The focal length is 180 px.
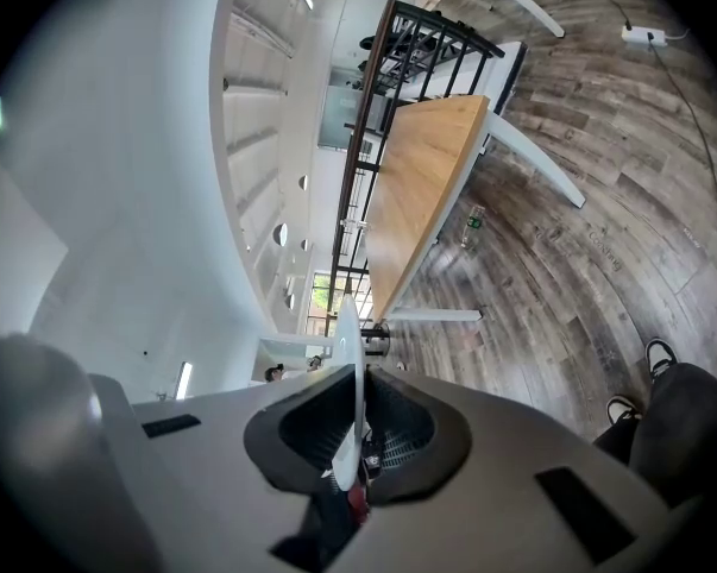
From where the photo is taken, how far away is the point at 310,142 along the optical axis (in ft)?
14.50

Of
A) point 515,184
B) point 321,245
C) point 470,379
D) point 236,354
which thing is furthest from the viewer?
point 321,245

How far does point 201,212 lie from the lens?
1439mm

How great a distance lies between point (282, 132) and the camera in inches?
159.27

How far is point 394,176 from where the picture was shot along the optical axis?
852mm

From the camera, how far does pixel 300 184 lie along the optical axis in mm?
5311

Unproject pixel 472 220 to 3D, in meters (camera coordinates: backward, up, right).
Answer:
(-1.086, 0.461, 0.803)

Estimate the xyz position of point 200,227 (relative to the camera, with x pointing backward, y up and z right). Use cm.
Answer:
(-157.7, 64.4, -177.9)

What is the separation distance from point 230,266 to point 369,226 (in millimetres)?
1942

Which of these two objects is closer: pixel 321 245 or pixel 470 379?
pixel 470 379

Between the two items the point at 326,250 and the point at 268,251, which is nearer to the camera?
the point at 268,251

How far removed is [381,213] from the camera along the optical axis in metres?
1.05

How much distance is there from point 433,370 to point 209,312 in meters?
3.48

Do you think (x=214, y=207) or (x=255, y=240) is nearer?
(x=214, y=207)

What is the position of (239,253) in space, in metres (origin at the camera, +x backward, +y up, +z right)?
(-1.919, 0.385, -1.433)

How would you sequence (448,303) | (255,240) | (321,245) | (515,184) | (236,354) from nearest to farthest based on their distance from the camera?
(515,184) → (448,303) → (236,354) → (255,240) → (321,245)

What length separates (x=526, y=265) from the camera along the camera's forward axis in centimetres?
75.9

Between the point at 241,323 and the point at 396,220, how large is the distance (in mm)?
3702

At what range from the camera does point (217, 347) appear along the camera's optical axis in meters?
2.84

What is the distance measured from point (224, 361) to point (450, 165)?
13.752 feet

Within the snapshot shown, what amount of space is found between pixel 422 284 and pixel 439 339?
0.63 m

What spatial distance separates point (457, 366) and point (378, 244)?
1087 mm

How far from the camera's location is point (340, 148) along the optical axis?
476.4cm
